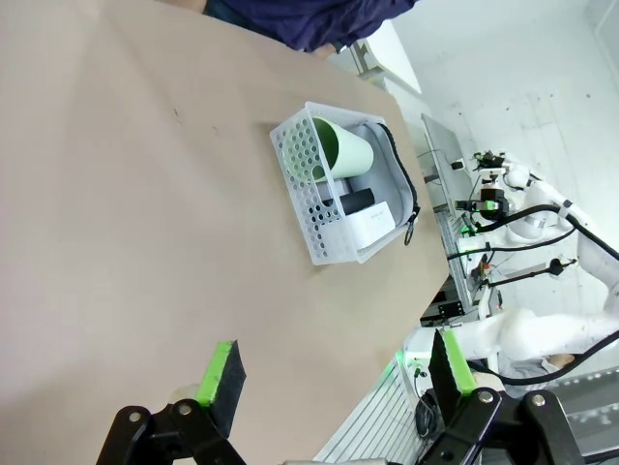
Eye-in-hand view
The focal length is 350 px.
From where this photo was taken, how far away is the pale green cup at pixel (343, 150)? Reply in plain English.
I'd say 46.1 cm.

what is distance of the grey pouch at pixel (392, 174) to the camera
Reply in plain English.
Close to 58.4 cm.

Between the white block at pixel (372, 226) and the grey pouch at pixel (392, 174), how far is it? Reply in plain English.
The distance is about 14.1 cm.

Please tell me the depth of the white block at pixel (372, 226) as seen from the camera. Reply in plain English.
Roughly 48.9 cm.

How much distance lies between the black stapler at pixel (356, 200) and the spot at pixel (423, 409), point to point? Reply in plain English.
The distance is about 79.3 cm.

